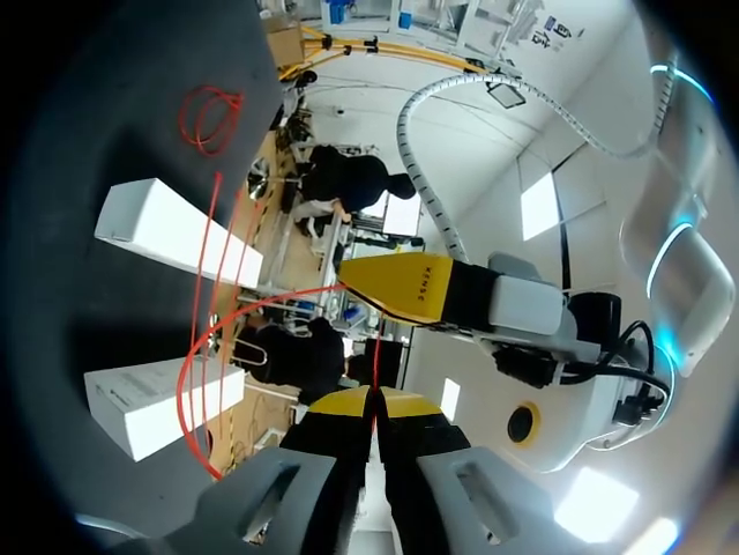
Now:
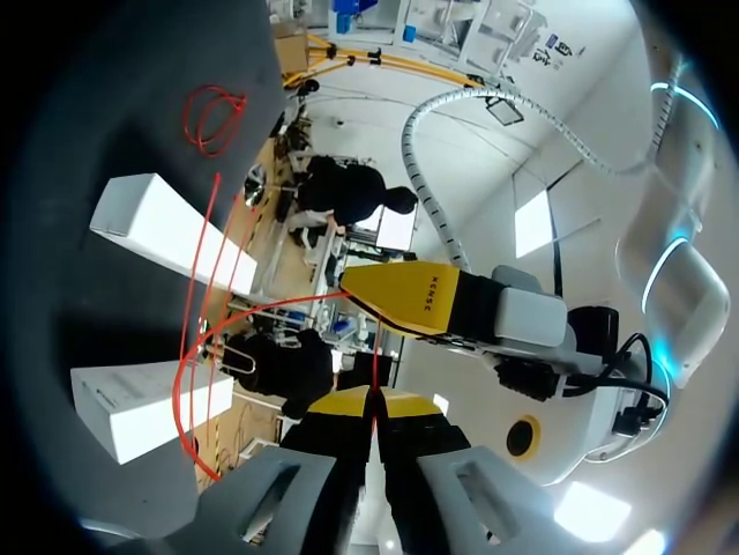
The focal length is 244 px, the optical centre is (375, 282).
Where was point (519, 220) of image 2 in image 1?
[525, 202]
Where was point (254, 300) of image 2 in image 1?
[263, 291]
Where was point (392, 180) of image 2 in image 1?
[394, 167]
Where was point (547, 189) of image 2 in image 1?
[552, 171]
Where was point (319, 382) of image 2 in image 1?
[330, 370]
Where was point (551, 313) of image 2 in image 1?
[546, 301]
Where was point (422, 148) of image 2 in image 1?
[420, 136]
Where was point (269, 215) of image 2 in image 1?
[275, 207]
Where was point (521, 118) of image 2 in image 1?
[523, 101]
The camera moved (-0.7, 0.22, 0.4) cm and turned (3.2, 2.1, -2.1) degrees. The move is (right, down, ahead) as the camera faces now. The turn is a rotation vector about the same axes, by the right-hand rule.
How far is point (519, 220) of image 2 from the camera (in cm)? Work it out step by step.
In image 1: (525, 202)
Lens distortion: too large to triangulate
Depth by eye ≈ 239.1 cm
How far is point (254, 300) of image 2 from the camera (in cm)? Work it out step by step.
In image 1: (263, 291)
Lens distortion: too large to triangulate
Depth by eye ≈ 184.6 cm
